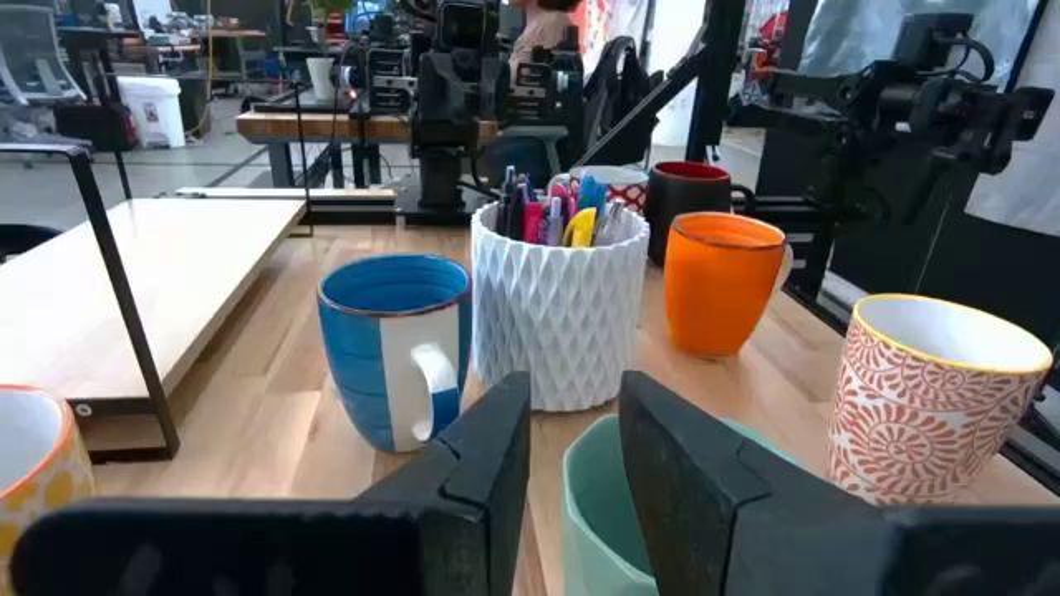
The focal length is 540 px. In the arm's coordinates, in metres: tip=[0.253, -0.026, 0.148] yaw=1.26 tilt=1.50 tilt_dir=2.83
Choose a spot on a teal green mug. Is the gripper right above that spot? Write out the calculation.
Teal green mug: pixel (605, 553)
Where the gripper would land: below the picture
Offset right in the picture ≈ 0.012 m
Offset up in the picture ≈ 0.019 m
Picture right, in the arm's axes = (cos(yaw), sin(yaw)) = (cos(1.26), sin(1.26)) = (0.306, 0.952)
Picture up, in the arm's axes = (-sin(yaw), cos(yaw)) = (-0.952, 0.306)
Move = offset right × picture right + offset up × picture up = 0.012 × (0.306, 0.952) + 0.019 × (-0.952, 0.306) = (-0.014, 0.017) m
Target = tip + move = (0.253, -0.026) + (-0.014, 0.017) = (0.239, -0.009) m
Length of the move = √((-0.014)² + 0.017²) = 0.022 m
Lined up (within 0.02 m)? 0.022 ≥ 0.02, so no
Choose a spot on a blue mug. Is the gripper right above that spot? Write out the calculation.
Blue mug: pixel (395, 297)
Where the gripper would land: below the picture
Offset right in the picture ≈ -0.098 m
Offset up in the picture ≈ 0.226 m
Picture right, in the arm's axes = (cos(yaw), sin(yaw)) = (cos(1.26), sin(1.26)) = (0.306, 0.952)
Picture up, in the arm's axes = (-sin(yaw), cos(yaw)) = (-0.952, 0.306)
Move = offset right × picture right + offset up × picture up = -0.098 × (0.306, 0.952) + 0.226 × (-0.952, 0.306) = (-0.245, -0.024) m
Target = tip + move = (0.253, -0.026) + (-0.245, -0.024) = (0.008, -0.050) m
Length of the move = √((-0.245)² + (-0.024)²) = 0.246 m
Lined up (within 0.02 m)? 0.246 ≥ 0.02, so no
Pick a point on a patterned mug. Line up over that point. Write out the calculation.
Patterned mug: pixel (944, 370)
Where the gripper would land: below the picture
Offset right in the picture ≈ 0.184 m
Offset up in the picture ≈ 0.122 m
Picture right, in the arm's axes = (cos(yaw), sin(yaw)) = (cos(1.26), sin(1.26)) = (0.306, 0.952)
Picture up, in the arm's axes = (-sin(yaw), cos(yaw)) = (-0.952, 0.306)
Move = offset right × picture right + offset up × picture up = 0.184 × (0.306, 0.952) + 0.122 × (-0.952, 0.306) = (-0.060, 0.212) m
Target = tip + move = (0.253, -0.026) + (-0.060, 0.212) = (0.193, 0.186) m
Length of the move = √((-0.060)² + 0.212²) = 0.220 m
Lined up to begin with (within 0.02 m)? 0.220 ≥ 0.02, so no
